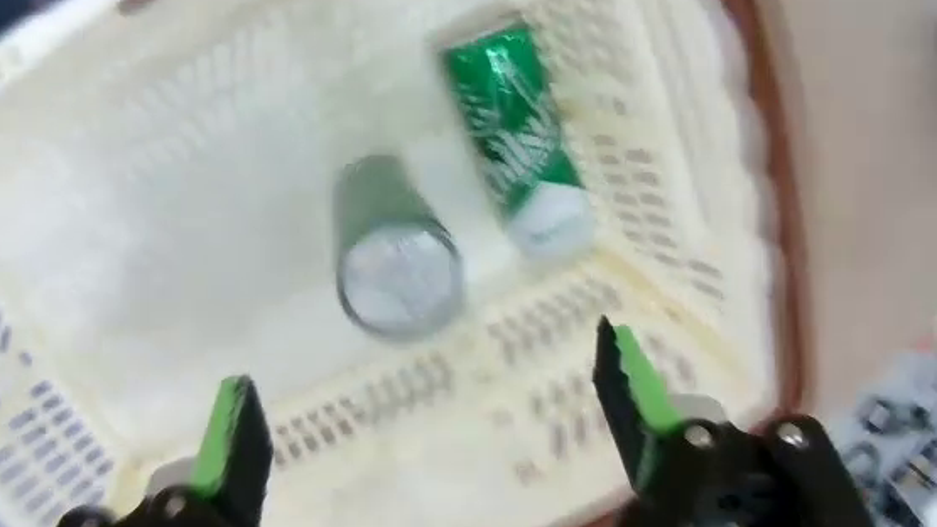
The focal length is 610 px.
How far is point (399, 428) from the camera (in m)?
0.321
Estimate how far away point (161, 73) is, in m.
0.321
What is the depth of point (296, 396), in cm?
39.3
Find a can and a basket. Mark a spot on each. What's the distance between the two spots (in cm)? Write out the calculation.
Can: at (492, 65), depth ~ 29.6 cm
Basket: at (110, 245), depth ~ 34.7 cm
Offset in the image plane ~ 24.2 cm
Depth offset = 34.7 - 29.6 = 5.1 cm
Total distance = sqrt(offset in the image plane**2 + depth offset**2) = sqrt(24.2**2 + 5.1**2) = 24.7 cm
